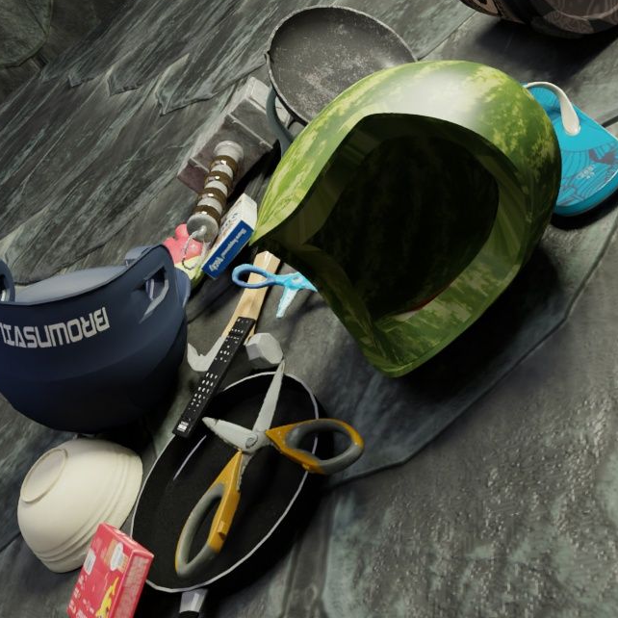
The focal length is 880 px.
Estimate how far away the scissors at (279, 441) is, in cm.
76.5
